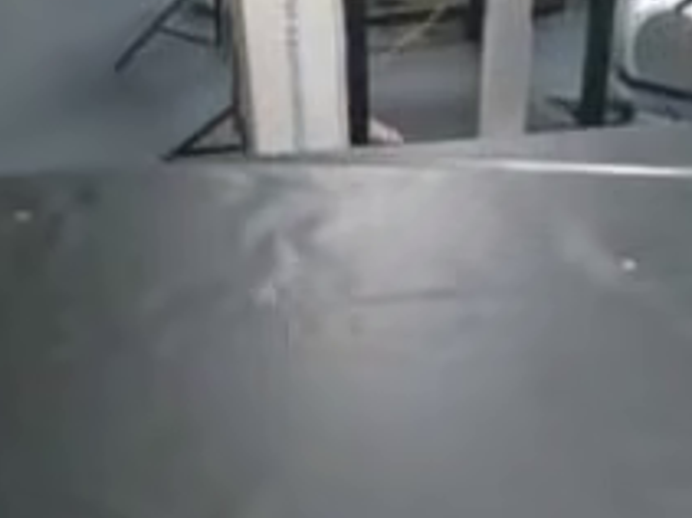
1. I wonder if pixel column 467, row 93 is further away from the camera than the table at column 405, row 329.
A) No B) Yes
B)
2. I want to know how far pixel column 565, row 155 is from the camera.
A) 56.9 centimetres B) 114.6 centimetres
A)
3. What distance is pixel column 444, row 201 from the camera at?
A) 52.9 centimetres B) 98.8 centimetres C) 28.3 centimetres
A)
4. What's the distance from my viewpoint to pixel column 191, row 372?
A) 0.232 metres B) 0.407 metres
B)
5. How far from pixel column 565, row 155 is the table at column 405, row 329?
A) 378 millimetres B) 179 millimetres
B)
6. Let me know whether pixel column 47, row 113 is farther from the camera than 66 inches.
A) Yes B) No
A)
